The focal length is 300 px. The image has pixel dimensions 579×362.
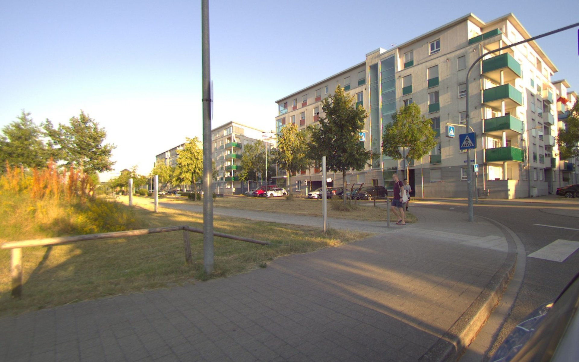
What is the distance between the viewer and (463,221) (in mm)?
10892

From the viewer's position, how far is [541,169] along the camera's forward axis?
116ft

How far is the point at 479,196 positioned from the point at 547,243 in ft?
86.7

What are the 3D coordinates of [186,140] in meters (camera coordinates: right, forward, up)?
(-10.16, 30.71, 3.67)

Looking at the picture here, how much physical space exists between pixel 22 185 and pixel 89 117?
14.0 meters

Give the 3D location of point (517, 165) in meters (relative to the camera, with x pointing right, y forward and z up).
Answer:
(23.70, 30.66, 1.15)

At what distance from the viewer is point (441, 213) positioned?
1417 cm

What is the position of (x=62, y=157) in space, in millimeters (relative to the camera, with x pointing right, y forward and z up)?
(-14722, 19729, 1292)

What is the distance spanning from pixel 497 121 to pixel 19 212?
34.4 metres

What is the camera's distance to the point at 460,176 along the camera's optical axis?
31443 mm

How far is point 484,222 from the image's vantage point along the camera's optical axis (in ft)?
34.6

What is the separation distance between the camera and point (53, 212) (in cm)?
817

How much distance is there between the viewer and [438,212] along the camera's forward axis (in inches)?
579

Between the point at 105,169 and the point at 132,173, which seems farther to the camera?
the point at 132,173

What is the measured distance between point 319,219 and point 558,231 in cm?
744

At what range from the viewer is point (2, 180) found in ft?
32.4

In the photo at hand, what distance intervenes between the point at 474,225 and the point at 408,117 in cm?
2216

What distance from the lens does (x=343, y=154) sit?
48.7 ft

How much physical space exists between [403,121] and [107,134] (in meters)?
27.1

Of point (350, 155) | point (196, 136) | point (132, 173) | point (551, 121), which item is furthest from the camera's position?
point (132, 173)

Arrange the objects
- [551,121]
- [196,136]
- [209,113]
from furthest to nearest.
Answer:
[551,121], [196,136], [209,113]

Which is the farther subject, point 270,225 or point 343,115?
point 343,115

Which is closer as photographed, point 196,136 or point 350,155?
point 350,155
